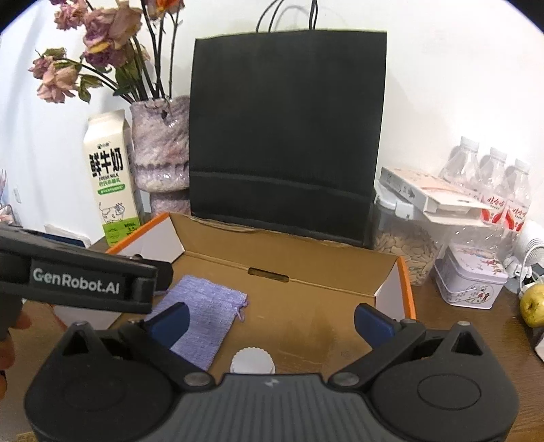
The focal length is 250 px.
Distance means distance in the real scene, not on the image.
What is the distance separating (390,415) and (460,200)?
0.276m

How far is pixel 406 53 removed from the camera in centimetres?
25.9

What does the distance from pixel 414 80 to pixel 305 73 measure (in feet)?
0.628

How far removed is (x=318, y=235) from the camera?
12.90 inches

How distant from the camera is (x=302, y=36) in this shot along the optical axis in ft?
0.704

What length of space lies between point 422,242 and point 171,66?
1.590 ft

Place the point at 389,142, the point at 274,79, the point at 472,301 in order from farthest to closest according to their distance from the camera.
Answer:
the point at 389,142 → the point at 472,301 → the point at 274,79

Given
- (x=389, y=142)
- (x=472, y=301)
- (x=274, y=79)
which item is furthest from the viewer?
(x=389, y=142)

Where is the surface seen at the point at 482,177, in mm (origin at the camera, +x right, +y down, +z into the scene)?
(343, -111, 295)

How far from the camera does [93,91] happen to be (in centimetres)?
42.6

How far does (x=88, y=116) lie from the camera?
46.7cm

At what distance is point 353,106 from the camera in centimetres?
23.5

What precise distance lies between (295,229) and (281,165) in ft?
0.285

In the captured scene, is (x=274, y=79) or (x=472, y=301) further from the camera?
(x=472, y=301)

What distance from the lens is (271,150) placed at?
29.8 centimetres

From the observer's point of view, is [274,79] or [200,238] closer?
[274,79]

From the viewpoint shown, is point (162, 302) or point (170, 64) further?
point (170, 64)

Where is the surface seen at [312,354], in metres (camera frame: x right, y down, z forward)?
(0.041, 0.112, 0.240)

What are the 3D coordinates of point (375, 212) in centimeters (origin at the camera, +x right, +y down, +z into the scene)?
(13.0, -4.2, 30.2)

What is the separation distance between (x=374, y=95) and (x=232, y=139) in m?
0.184

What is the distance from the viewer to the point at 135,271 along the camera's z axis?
3.89 inches

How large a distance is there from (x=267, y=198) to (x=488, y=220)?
352 mm

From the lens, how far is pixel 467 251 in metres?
0.303
